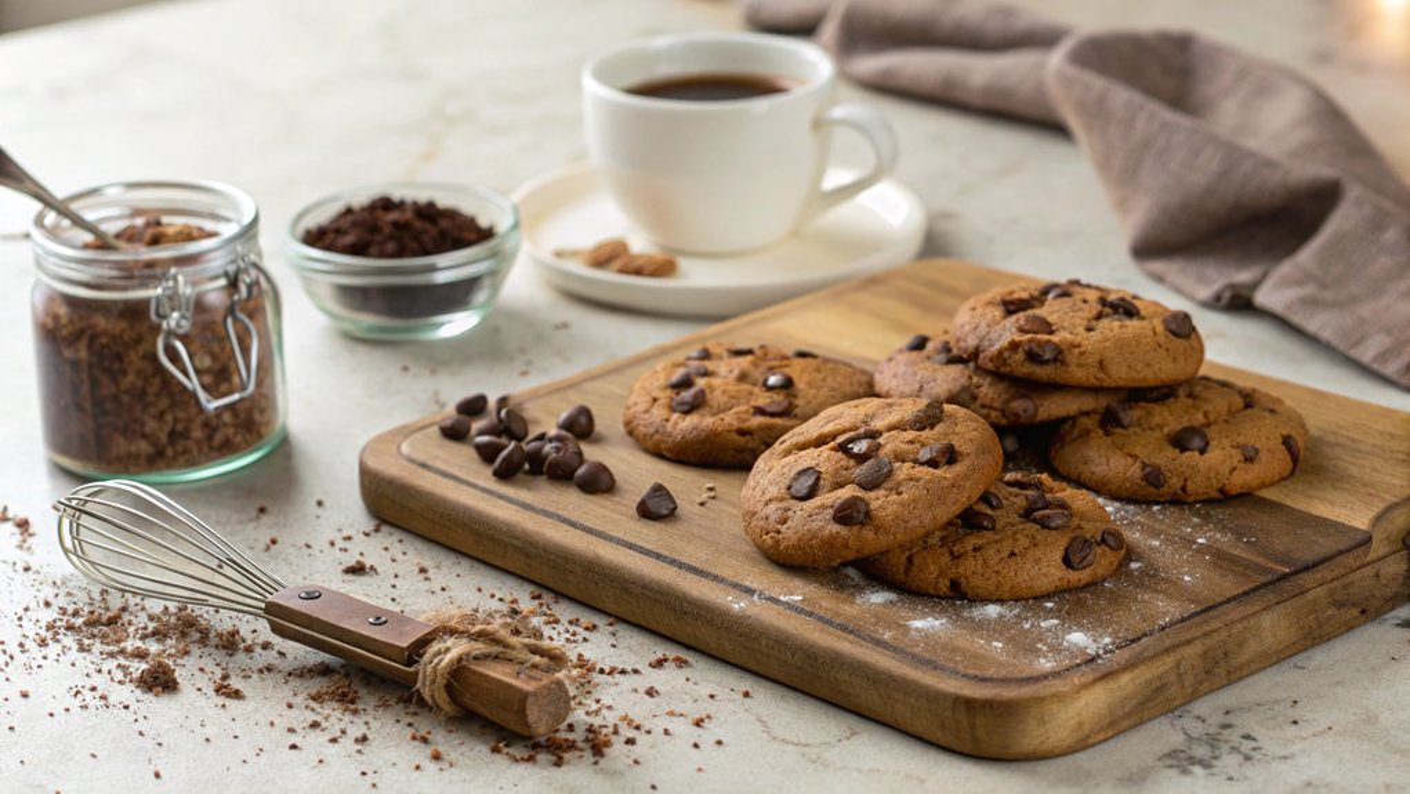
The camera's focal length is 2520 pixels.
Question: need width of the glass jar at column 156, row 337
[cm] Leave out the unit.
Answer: 7.8

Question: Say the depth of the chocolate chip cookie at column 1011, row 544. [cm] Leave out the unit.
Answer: 72.0

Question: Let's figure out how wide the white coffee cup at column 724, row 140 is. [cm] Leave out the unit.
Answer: 8.5

